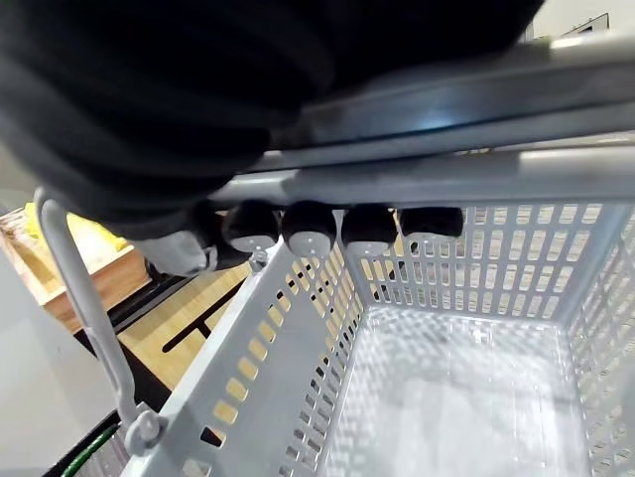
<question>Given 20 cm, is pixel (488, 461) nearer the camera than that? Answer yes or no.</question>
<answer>No.</answer>
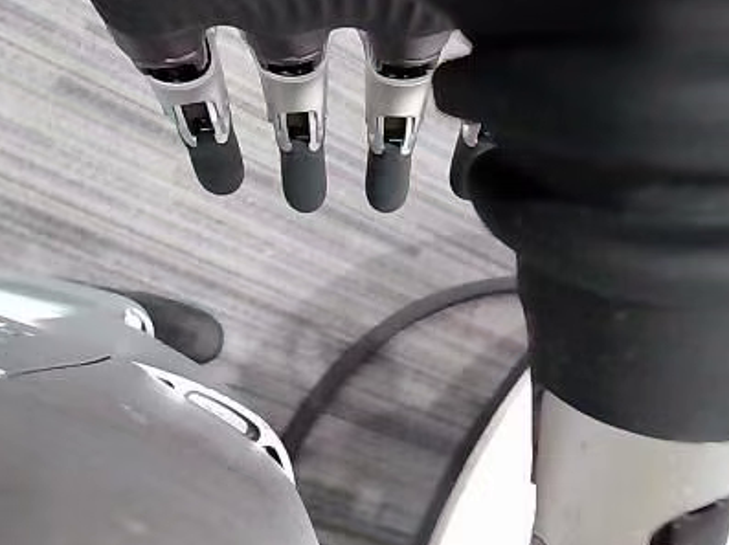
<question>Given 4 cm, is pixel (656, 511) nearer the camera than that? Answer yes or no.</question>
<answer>No.</answer>
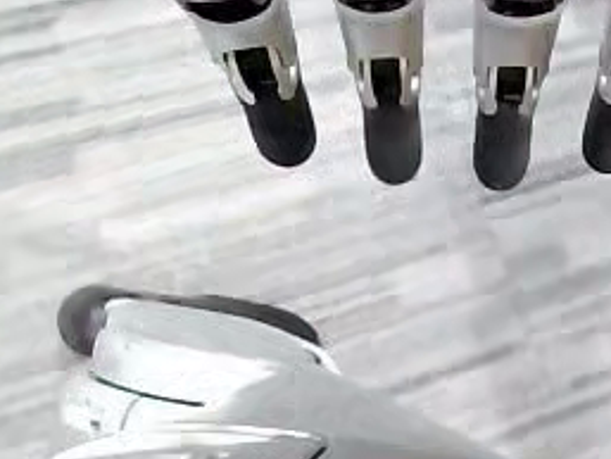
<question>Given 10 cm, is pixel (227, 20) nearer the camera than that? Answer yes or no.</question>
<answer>No.</answer>
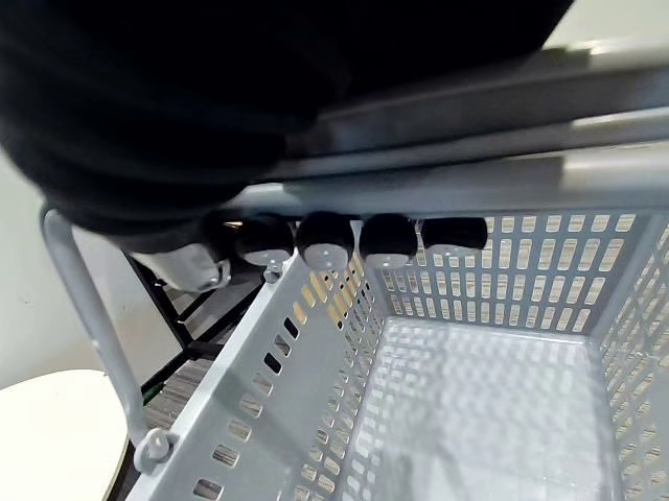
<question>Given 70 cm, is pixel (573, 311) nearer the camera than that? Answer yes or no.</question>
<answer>Yes.</answer>
